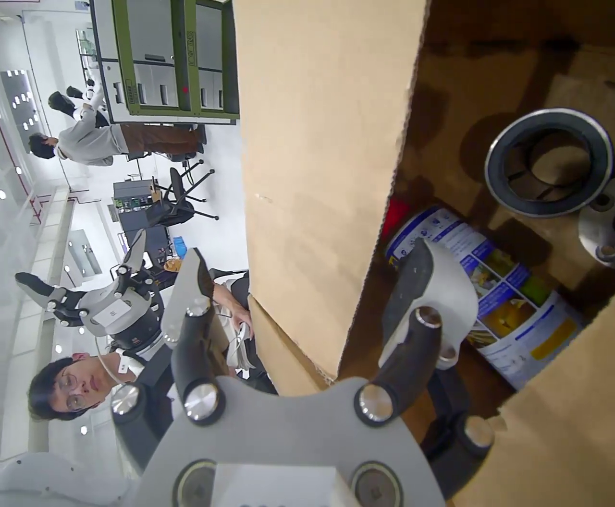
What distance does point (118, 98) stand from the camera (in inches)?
52.00

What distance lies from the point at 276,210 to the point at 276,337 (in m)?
0.116

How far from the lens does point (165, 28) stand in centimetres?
123.6

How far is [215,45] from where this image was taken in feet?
4.485

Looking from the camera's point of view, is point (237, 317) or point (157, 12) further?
point (157, 12)

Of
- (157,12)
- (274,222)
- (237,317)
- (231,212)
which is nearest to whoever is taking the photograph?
(274,222)

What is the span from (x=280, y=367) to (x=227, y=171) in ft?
8.046

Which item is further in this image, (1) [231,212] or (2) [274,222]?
(1) [231,212]

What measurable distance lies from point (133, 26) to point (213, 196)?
6.032 feet

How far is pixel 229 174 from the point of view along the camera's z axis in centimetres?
236.9

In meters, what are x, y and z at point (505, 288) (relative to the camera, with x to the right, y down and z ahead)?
(0.143, 0.031, 0.148)

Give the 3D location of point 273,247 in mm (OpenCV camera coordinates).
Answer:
(-19, 2, 179)

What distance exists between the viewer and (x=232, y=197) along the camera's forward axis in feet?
8.046

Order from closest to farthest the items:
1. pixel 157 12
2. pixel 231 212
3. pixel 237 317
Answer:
pixel 237 317 < pixel 157 12 < pixel 231 212

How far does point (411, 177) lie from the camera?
233 mm

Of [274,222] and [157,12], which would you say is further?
[157,12]

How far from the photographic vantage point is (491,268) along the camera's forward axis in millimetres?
154

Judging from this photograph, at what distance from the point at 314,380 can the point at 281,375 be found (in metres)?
0.061

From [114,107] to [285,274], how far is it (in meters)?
1.834

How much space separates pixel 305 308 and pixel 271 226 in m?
0.065

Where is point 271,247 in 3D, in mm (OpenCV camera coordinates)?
(-21, 3, 181)

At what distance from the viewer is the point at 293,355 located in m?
0.185

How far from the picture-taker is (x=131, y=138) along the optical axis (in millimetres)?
2152
